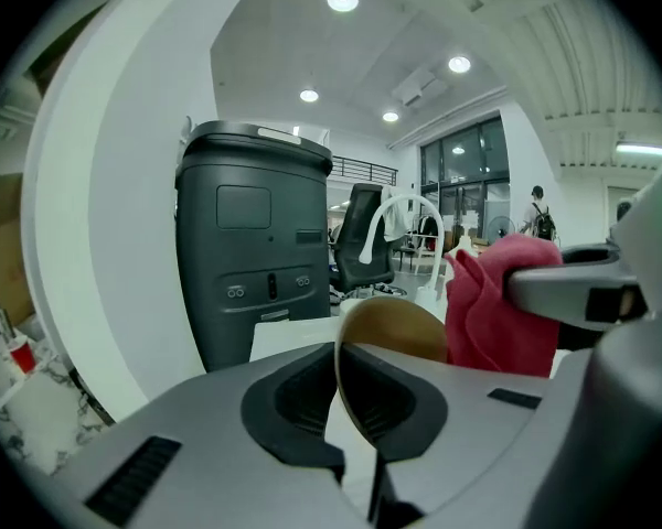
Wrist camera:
Looking through the camera, the bowl at <397, 317> is about 13.5 centimeters away.
In camera coordinates, the point at <355, 127> has a depth of 525.5 centimeters.
From the lens, the point at <383, 254> is about 117.1 centimeters away.
Measured from the camera, the closer of the point at <412, 157> and the point at <482, 184> is the point at <482, 184>.
Measured in 3D, the distance from the bowl at <397, 317> to the point at <418, 378> is 8.0 centimeters.
